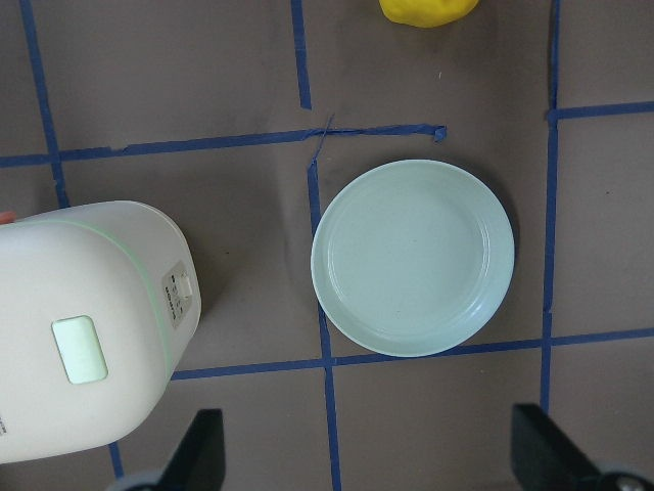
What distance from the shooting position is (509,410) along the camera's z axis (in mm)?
531

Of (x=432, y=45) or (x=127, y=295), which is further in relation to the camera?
(x=432, y=45)

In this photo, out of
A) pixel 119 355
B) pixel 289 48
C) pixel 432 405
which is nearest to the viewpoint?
pixel 119 355

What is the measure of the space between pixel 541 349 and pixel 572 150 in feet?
0.699

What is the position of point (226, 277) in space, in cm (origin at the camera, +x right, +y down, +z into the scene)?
(-11.0, 3.6, 48.5)

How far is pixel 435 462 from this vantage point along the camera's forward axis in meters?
0.543

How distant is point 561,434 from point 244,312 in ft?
1.313

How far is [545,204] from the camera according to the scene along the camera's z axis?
0.478m

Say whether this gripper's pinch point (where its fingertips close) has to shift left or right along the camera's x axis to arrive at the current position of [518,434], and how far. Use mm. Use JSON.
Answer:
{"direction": "right", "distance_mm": 45}

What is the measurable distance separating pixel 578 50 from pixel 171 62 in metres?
0.383

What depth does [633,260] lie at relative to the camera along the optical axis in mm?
495

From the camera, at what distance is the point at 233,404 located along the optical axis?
518 millimetres

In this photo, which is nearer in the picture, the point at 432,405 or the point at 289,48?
the point at 289,48

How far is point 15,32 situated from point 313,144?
11.31 inches

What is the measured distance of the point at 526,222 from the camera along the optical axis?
482 mm

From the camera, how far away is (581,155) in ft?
1.536

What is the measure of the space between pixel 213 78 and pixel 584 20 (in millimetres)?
351

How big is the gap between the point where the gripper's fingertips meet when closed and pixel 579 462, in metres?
0.068

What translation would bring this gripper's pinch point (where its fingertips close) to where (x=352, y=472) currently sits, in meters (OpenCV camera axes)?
(0.011, 0.204, 0.383)

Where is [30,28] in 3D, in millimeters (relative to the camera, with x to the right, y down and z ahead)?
(-275, -194, 425)

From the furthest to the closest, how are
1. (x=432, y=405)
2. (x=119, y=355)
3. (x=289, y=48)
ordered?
(x=432, y=405), (x=289, y=48), (x=119, y=355)

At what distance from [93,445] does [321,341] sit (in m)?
0.239

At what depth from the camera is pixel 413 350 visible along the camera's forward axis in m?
0.490

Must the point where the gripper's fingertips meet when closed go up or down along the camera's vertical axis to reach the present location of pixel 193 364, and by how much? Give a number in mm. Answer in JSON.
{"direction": "down", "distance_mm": 71}

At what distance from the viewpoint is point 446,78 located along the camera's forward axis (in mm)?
447

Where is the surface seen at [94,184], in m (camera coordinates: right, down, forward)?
(-0.232, -0.056, 0.459)

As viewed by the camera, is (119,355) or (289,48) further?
(289,48)
